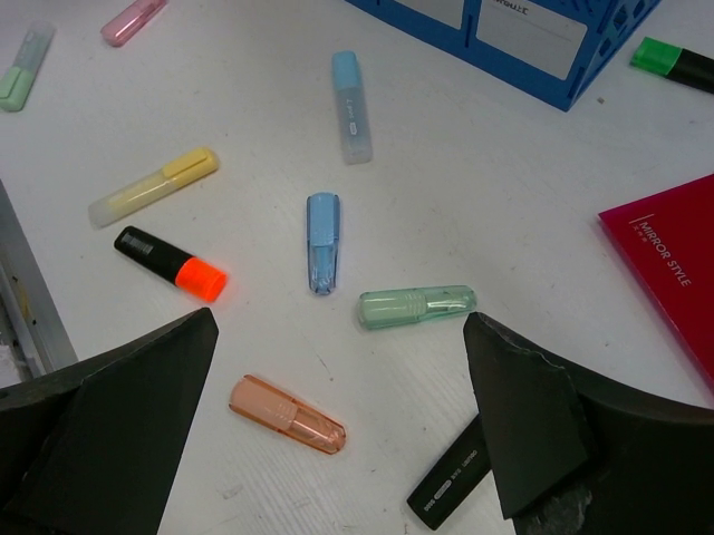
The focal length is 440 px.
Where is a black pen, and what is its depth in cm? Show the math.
Position in the image: (452, 485)
Endpoints: (438, 460), (472, 488)
Size in the image = √((472 − 438)² + (488 − 460)²) = 44 px
Actual size ≈ 2.6 cm
Distance from the camera = focal length × actual size / size in the image = 440 × 2.6 / 44 = 26.0 cm
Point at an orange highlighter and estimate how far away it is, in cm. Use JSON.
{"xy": [287, 415], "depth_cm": 29.4}
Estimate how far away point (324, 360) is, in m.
0.318
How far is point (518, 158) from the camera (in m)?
0.364
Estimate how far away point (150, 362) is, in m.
0.106
